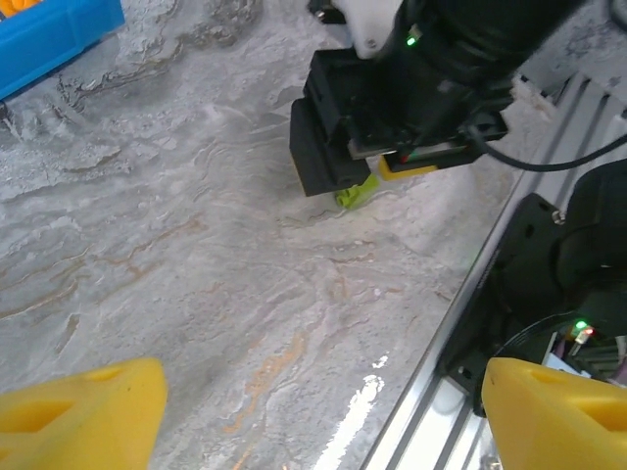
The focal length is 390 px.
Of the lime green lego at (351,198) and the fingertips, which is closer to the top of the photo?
The lime green lego at (351,198) is nearer the top of the photo than the fingertips.
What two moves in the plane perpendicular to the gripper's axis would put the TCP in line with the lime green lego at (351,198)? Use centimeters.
To line the gripper up with the lime green lego at (351,198) in its own frame, it should move 2.2 cm to the right and 3.3 cm down.
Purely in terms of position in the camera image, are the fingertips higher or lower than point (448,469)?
The fingertips are higher in the camera image.
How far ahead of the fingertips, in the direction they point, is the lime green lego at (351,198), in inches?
Still 8.7 in.
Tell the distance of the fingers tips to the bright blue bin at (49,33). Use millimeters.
The fingertips are 292 mm from the bright blue bin at (49,33).
